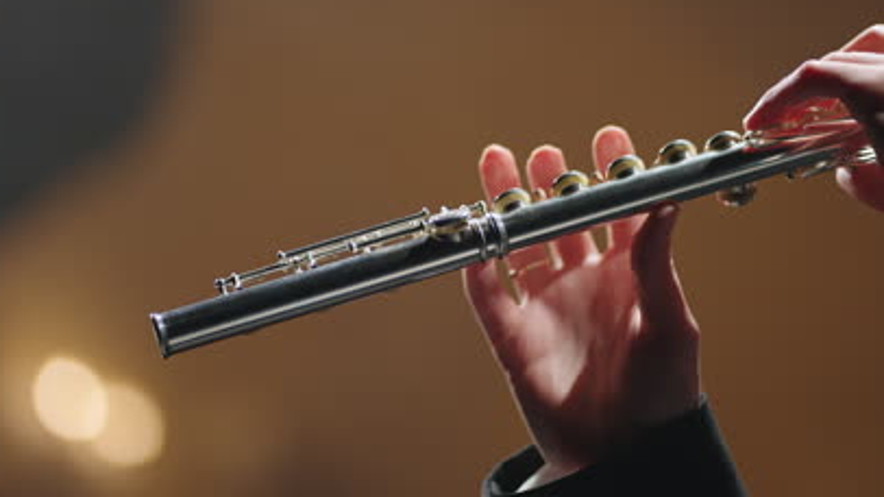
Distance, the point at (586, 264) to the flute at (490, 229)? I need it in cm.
7.0 centimetres
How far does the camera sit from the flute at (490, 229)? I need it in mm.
632 millimetres
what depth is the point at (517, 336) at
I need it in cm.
65.6 centimetres
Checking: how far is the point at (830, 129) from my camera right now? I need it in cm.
64.5 centimetres
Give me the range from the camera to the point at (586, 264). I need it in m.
0.680 metres
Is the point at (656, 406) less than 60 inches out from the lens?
yes
